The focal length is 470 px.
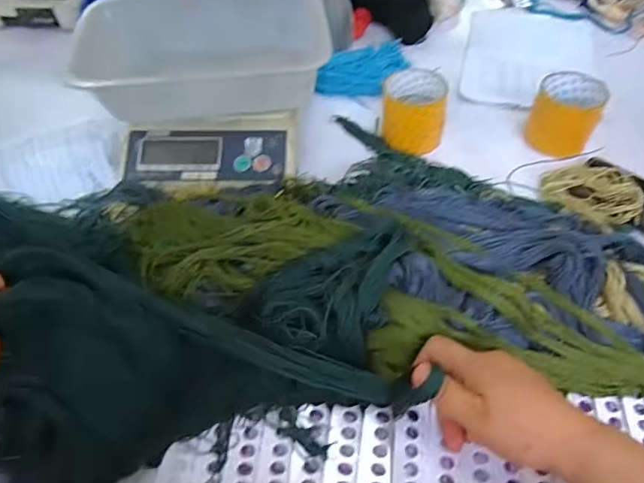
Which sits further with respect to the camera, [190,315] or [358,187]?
[358,187]

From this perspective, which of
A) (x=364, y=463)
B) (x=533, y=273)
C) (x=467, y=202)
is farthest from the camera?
(x=467, y=202)

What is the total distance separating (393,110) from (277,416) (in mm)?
382

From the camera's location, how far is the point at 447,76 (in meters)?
0.708

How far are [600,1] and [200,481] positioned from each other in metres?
0.985

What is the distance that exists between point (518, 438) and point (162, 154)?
0.468 m

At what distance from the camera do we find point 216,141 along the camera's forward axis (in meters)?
0.567

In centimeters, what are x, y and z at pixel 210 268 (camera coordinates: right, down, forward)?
(-9.5, 2.3, 42.3)

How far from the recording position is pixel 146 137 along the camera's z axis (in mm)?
571

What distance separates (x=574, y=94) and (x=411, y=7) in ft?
1.092

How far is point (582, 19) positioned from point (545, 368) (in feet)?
2.346

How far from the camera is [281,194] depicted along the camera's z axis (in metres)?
0.484

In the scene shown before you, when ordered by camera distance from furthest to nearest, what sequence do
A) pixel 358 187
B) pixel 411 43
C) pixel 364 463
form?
pixel 411 43 > pixel 358 187 > pixel 364 463

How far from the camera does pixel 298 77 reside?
55.6cm

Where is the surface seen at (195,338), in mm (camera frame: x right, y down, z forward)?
(-96, 74, 378)

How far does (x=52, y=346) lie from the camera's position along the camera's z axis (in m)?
0.343

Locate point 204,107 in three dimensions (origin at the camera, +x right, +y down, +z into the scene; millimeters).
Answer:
(-134, -155, 560)

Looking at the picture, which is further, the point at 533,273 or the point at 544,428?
the point at 533,273

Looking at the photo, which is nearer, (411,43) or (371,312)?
(371,312)

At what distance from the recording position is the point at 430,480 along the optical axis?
0.366 metres

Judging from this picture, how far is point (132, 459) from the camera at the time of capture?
0.364m

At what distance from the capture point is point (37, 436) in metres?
0.355

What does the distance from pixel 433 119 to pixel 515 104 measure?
0.562 ft
